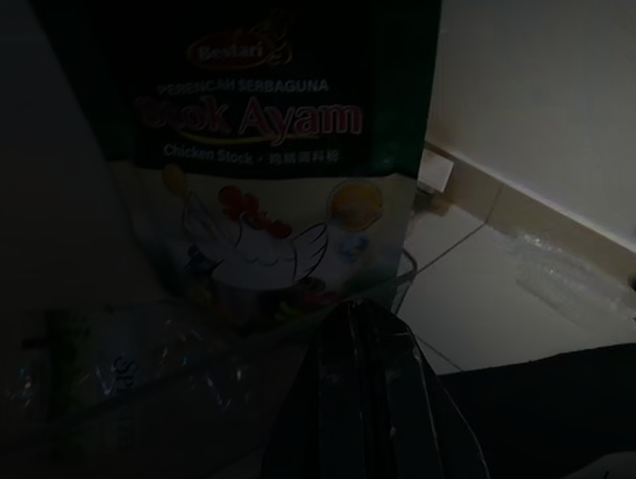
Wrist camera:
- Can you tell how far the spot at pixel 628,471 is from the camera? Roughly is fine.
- Its depth is about 39 cm.
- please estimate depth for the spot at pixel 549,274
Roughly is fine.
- 104 cm, roughly.
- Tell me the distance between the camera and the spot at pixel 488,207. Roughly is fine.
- Estimated at 113 cm.
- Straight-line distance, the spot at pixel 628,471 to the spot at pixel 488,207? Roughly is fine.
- Roughly 78 cm.
